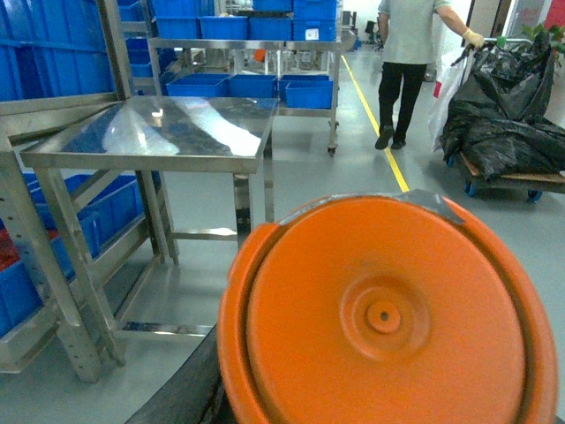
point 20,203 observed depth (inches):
31.8
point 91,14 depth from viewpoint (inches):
44.8
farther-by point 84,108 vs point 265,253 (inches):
38.8
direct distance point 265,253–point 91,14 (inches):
55.5
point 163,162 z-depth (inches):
31.5
